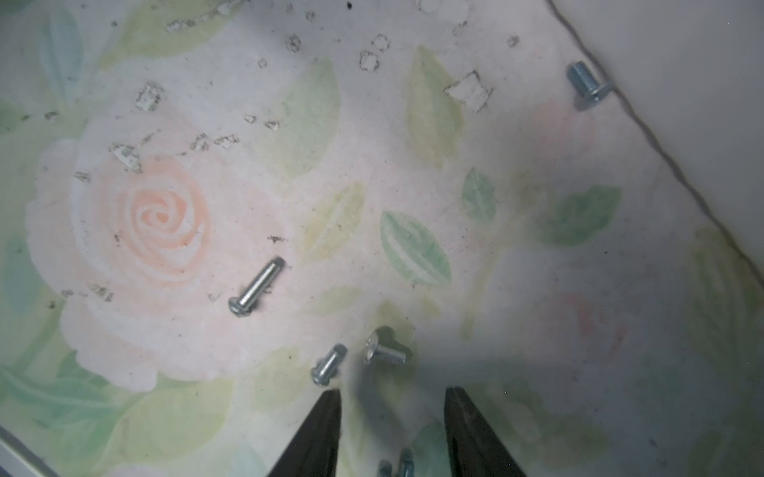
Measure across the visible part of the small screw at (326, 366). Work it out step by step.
True size ≈ 1.8 cm
Opposite edges: (315, 383), (341, 344)
Size in pixels = √((341 − 315)² + (383 − 344)²) = 47 px
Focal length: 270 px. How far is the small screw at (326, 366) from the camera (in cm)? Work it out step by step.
Distance = focal length × true size / size in pixels = 270 × 1.8 / 47 = 10.3 cm
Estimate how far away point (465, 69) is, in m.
0.109
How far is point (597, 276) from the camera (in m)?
0.109
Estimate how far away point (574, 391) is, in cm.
11.0
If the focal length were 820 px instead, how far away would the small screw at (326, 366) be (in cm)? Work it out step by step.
Distance = focal length × true size / size in pixels = 820 × 1.8 / 47 = 31.4 cm
